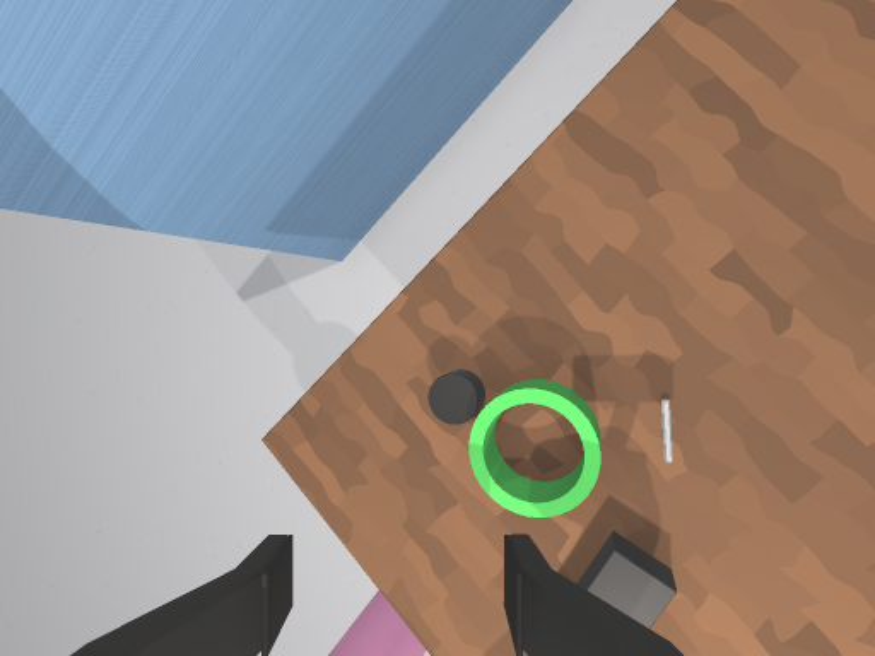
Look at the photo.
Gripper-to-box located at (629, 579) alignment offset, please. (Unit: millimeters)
right 157 millimetres; down 118 millimetres
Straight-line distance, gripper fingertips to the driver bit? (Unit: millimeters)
308 millimetres
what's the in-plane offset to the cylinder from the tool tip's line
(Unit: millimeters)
right 30 millimetres; up 13 millimetres
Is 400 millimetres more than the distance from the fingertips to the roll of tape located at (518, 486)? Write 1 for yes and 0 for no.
1
